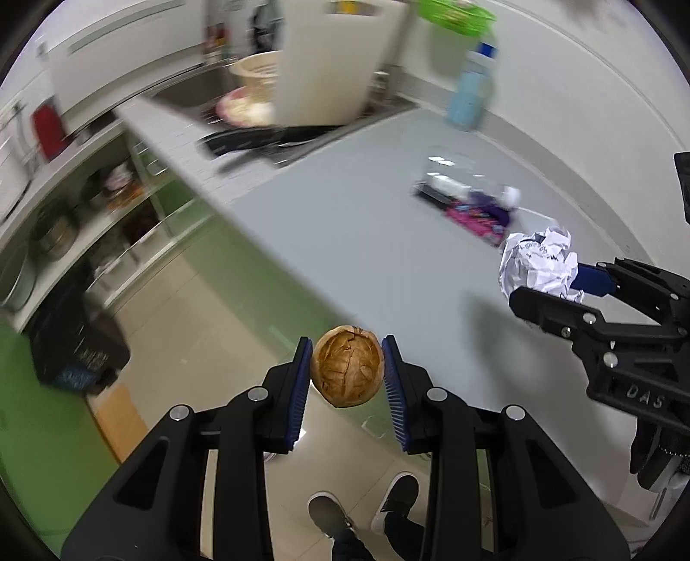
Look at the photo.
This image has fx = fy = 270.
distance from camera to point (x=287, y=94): 29.4 cm.
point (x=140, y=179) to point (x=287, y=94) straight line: 89.4 cm.
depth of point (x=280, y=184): 29.7 cm.
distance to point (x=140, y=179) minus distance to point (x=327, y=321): 52.1 cm.
